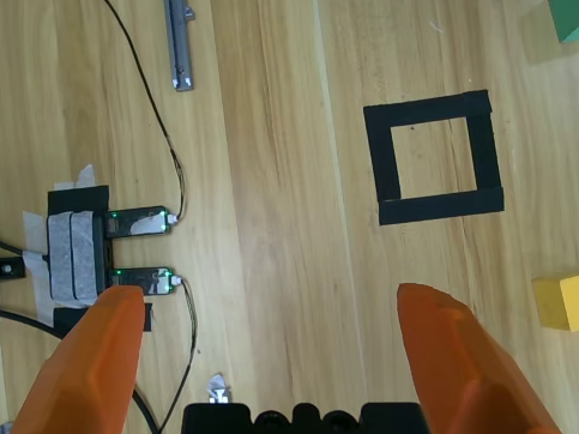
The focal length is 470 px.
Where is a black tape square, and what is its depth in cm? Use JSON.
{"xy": [472, 106], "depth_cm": 38.9}
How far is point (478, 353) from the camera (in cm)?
11.1
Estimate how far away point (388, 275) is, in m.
0.393
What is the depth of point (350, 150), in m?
0.397
